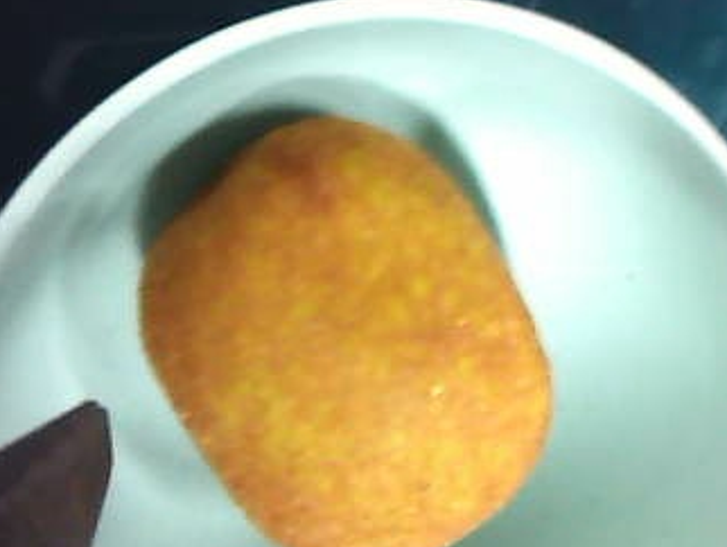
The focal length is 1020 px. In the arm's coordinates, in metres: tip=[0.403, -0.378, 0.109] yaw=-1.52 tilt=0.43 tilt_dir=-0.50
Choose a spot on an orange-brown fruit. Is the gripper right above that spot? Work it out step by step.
Orange-brown fruit: at (346, 342)
Spot straight below the gripper: (446, 384)
Gap right in the image ≈ -0.014 m
Gap up in the image ≈ 0.007 m
Image right, in the arm's axes = (cos(yaw), sin(yaw)) = (cos(-1.52), sin(-1.52)) = (0.051, -0.999)
Image up, in the arm's axes = (-sin(yaw), cos(yaw)) = (0.999, 0.051)
Move = gap right · image right + gap up · image up = -0.014 · (0.051, -0.999) + 0.007 · (0.999, 0.051) = (0.006, 0.014) m
Target = tip + move = (0.403, -0.378) + (0.006, 0.014) = (0.409, -0.364) m
Length of the move = √(0.006² + 0.014²) = 0.015 m
Lined up (within 0.02 m)? 0.015 < 0.02, so yes
